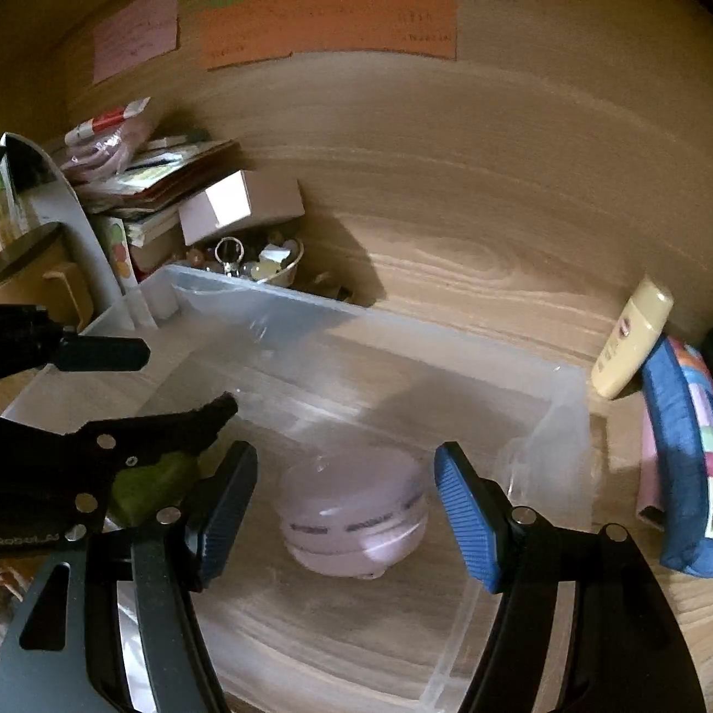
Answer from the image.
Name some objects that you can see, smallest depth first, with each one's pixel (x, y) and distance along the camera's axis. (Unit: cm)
1. pink round container: [356, 513], 10.2 cm
2. green object: [137, 493], 12.8 cm
3. white small box: [244, 198], 19.7 cm
4. clear plastic bin: [308, 376], 22.0 cm
5. green object: [265, 269], 23.0 cm
6. small white basket: [285, 277], 23.9 cm

